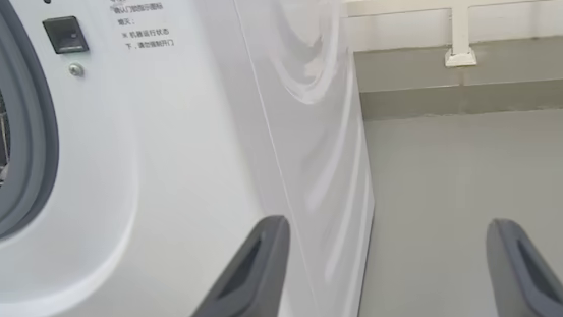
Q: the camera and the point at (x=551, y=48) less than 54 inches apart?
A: yes
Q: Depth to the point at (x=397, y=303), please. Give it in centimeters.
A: From the lens, the point at (x=397, y=303) is about 63.3 centimeters away.
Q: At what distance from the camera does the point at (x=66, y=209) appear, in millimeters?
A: The point at (x=66, y=209) is at a depth of 410 millimeters.
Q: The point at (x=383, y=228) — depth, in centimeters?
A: The point at (x=383, y=228) has a depth from the camera of 76.0 centimeters.
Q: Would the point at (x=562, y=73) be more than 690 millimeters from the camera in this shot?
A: yes
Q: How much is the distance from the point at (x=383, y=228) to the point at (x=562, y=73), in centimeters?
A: The distance of the point at (x=383, y=228) from the point at (x=562, y=73) is about 50.5 centimeters.
